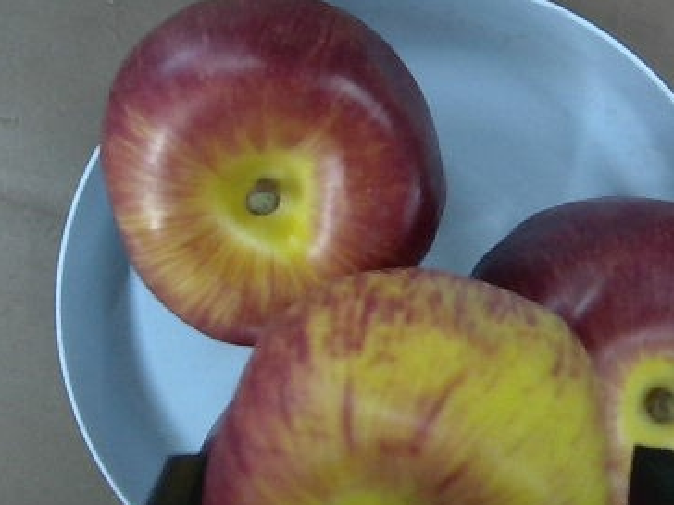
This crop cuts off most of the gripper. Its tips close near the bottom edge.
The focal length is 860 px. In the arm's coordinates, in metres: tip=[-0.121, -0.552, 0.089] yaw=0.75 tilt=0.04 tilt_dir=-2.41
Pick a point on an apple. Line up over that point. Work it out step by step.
Apple: at (406, 454)
Spot straight below the gripper: (419, 491)
Error right in the image ≈ -0.003 m
Error up in the image ≈ 0.023 m
Image right, in the arm's axes = (cos(yaw), sin(yaw)) = (cos(0.75), sin(0.75)) = (0.732, 0.682)
Image up, in the arm's axes = (-sin(yaw), cos(yaw)) = (-0.682, 0.732)
Move = error right × image right + error up × image up = -0.003 × (0.732, 0.682) + 0.023 × (-0.682, 0.732) = (-0.018, 0.015) m
Goal = tip + move = (-0.121, -0.552) + (-0.018, 0.015) = (-0.139, -0.537) m
Distance to move = √((-0.018)² + 0.015²) = 0.023 m
Lined up before moving (within 0.02 m)? 0.023 ≥ 0.02, so no
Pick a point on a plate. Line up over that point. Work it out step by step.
Plate: at (554, 84)
Spot straight below the gripper: (419, 491)
Error right in the image ≈ 0.039 m
Error up in the image ≈ 0.076 m
Image right, in the arm's axes = (cos(yaw), sin(yaw)) = (cos(0.75), sin(0.75)) = (0.732, 0.682)
Image up, in the arm's axes = (-sin(yaw), cos(yaw)) = (-0.682, 0.732)
Move = error right × image right + error up × image up = 0.039 × (0.732, 0.682) + 0.076 × (-0.682, 0.732) = (-0.023, 0.082) m
Goal = tip + move = (-0.121, -0.552) + (-0.023, 0.082) = (-0.144, -0.470) m
Distance to move = √((-0.023)² + 0.082²) = 0.085 m
Lined up before moving (within 0.02 m)? 0.085 ≥ 0.02, so no
